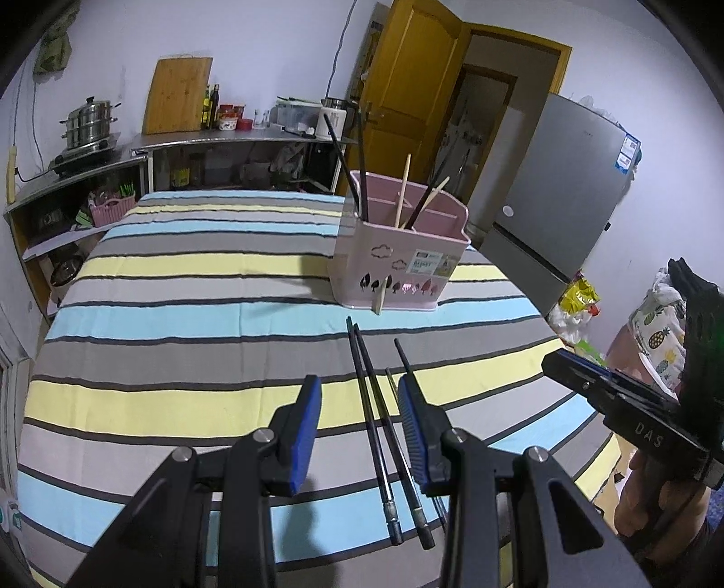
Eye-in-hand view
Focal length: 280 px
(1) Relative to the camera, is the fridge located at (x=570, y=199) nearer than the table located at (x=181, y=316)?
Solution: no
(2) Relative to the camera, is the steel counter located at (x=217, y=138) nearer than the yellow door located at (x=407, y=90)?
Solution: yes
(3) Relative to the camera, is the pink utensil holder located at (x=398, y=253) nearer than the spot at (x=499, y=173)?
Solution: yes
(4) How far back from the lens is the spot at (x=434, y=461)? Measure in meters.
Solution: Roughly 0.072 meters.
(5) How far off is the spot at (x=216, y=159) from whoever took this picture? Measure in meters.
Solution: The spot at (x=216, y=159) sits about 1.220 meters away.
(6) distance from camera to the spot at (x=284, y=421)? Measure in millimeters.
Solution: It's roughly 87 millimeters from the lens.
